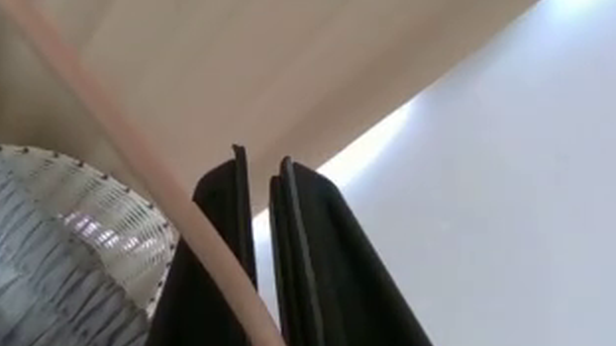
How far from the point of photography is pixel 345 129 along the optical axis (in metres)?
1.170

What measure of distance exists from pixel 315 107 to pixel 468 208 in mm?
309

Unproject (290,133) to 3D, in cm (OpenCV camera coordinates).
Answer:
(-3.7, -6.9, 116.6)

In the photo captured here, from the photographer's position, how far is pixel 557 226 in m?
0.867

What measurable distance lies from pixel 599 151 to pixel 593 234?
0.344ft

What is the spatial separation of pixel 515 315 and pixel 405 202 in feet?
0.856

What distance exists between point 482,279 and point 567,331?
5.30 inches

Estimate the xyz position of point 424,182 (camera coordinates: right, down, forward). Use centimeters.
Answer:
(17.7, 1.8, 104.4)

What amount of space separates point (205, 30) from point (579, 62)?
512 millimetres

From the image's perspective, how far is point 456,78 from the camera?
41.41 inches

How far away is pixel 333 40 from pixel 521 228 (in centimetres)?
38.1

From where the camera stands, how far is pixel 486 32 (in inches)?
39.80

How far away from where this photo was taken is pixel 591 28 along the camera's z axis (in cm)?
90.8

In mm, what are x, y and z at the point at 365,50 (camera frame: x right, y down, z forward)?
(83, -187, 1022)

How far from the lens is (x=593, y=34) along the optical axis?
0.903m

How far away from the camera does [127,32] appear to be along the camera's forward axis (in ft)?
3.103

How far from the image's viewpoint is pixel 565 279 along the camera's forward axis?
842 mm

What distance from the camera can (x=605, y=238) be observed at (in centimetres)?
82.0
